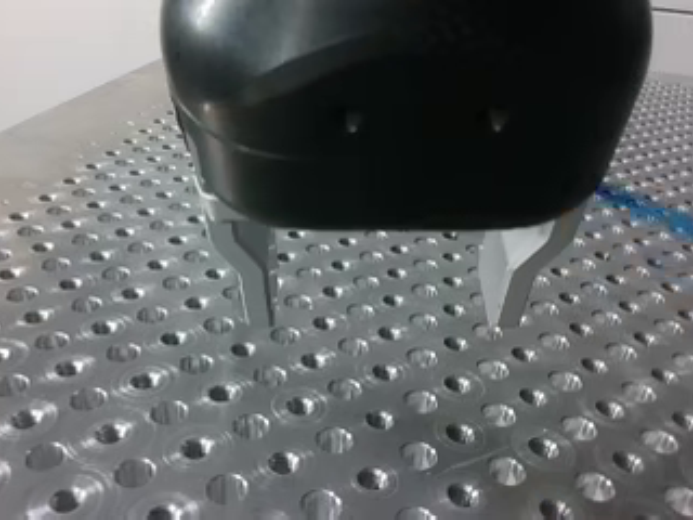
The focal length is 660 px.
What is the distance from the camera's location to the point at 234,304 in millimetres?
204

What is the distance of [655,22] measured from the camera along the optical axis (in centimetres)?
106.8

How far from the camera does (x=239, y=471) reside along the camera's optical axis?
0.469ft

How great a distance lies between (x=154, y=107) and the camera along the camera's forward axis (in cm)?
39.2

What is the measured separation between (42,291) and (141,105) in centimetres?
22.0

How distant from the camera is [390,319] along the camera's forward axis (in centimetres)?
20.6

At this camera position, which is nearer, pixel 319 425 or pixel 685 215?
pixel 319 425

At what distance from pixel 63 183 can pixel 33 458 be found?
163 mm

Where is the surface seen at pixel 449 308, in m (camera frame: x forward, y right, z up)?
(0.218, 0.034, -0.016)

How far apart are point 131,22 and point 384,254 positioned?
109.2 centimetres

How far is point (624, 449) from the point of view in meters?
0.163

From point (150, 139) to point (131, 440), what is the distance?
22.4 centimetres

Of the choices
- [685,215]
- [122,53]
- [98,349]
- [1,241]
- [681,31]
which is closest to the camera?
[98,349]

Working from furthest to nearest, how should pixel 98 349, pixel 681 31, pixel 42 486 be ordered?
pixel 681 31
pixel 98 349
pixel 42 486

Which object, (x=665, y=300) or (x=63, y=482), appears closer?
(x=63, y=482)

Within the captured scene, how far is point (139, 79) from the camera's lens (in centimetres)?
44.5

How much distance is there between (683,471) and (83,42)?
1.261 metres

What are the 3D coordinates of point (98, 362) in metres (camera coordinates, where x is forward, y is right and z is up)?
(0.171, -0.065, -0.027)

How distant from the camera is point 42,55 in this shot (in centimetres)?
121.8

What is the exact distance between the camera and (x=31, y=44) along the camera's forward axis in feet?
3.976

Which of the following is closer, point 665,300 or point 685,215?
point 665,300

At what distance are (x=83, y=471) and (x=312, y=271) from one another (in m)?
0.110

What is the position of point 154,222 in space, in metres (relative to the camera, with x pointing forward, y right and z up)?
(0.251, -0.073, 0.014)
